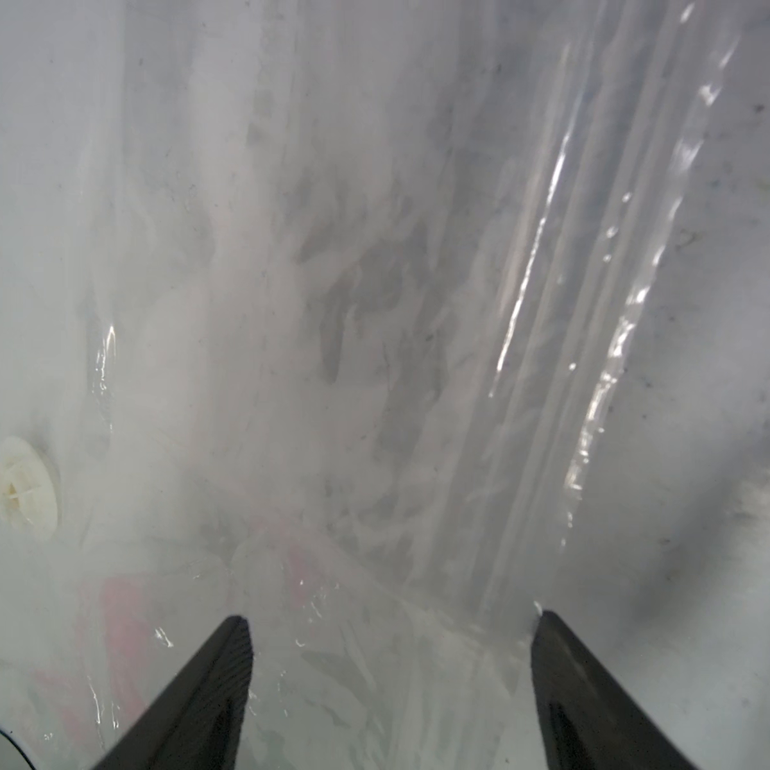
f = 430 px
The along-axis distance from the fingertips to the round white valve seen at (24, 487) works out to 4 inches.
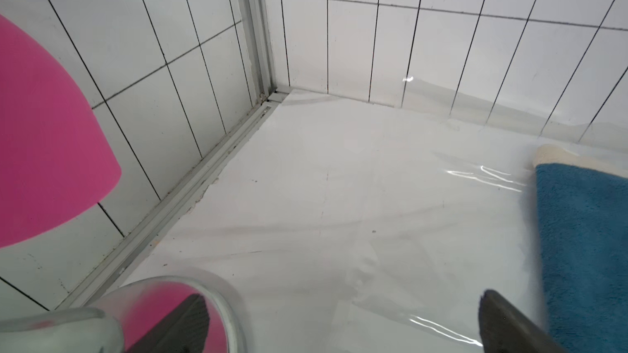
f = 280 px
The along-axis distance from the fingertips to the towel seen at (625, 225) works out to 5 inches.
